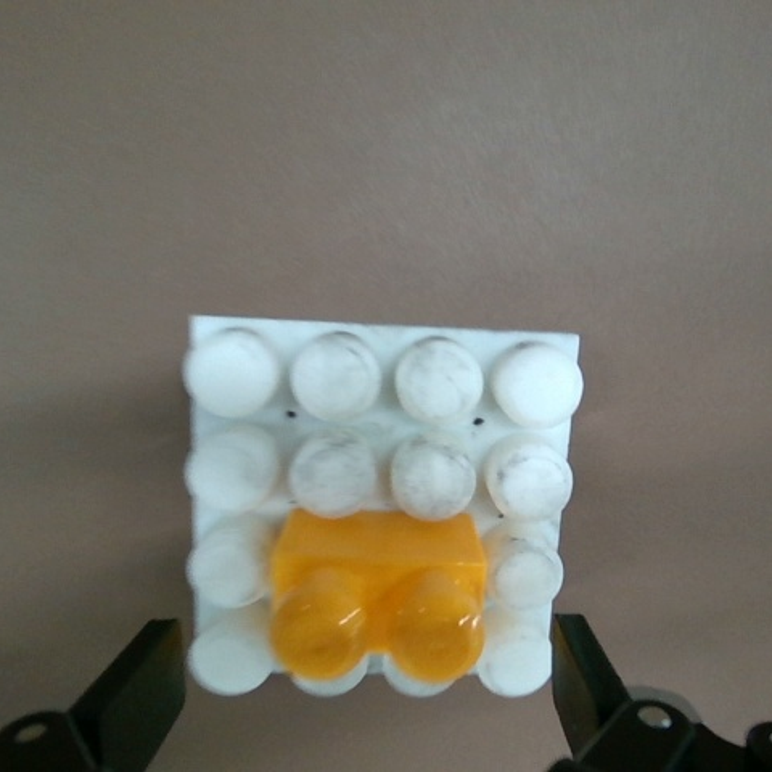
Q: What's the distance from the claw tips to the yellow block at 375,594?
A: About 1.4 cm straight-line.
